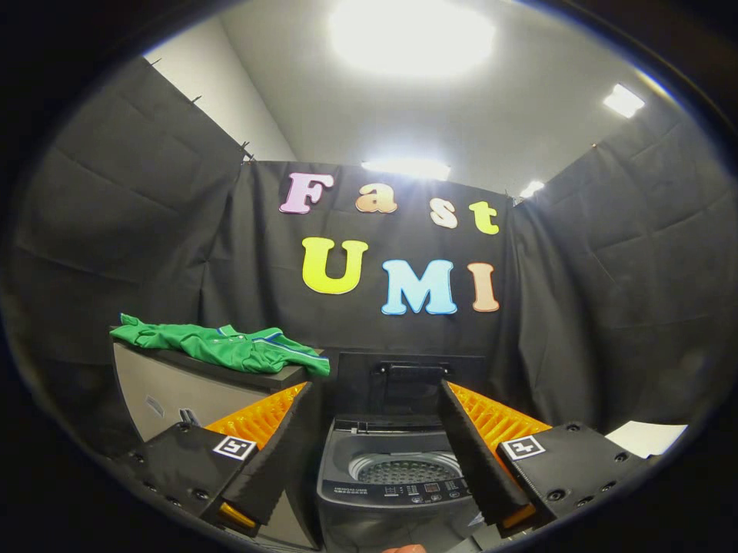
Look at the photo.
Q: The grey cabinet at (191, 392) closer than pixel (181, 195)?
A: Yes.
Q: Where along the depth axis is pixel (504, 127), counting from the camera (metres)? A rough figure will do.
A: ~1.79 metres.
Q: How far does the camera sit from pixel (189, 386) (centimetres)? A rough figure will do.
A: ~27 centimetres.
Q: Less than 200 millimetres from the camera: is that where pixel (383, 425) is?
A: No.
